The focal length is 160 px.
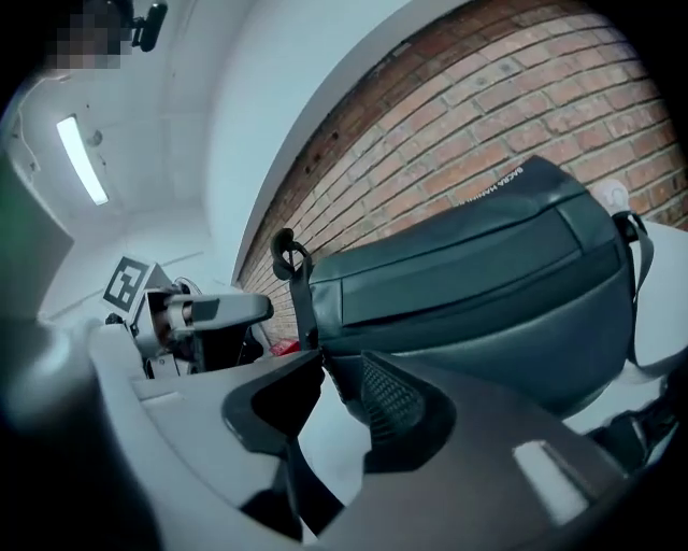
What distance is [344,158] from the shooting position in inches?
19.19

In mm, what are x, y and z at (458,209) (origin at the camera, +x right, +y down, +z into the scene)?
(103, -57, 122)

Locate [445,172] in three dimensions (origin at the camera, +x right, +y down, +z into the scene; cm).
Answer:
(24.8, -24.5, 32.1)

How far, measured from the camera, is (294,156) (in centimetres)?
55.7

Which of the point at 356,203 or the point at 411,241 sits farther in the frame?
the point at 356,203

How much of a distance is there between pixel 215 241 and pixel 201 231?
554 mm

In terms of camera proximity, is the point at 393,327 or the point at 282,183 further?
the point at 282,183

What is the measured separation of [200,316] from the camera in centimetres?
11.6

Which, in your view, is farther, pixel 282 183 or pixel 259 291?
pixel 259 291

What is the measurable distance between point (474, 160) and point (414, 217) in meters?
0.210

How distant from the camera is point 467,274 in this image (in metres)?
0.097

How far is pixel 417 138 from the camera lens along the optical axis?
0.327 metres

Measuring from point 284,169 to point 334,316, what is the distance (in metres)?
0.710

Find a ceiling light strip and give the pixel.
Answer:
(81, 159)

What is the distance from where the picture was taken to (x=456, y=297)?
97 millimetres

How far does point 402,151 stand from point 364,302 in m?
0.445

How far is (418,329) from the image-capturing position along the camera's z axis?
108 mm

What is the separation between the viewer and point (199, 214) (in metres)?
2.150
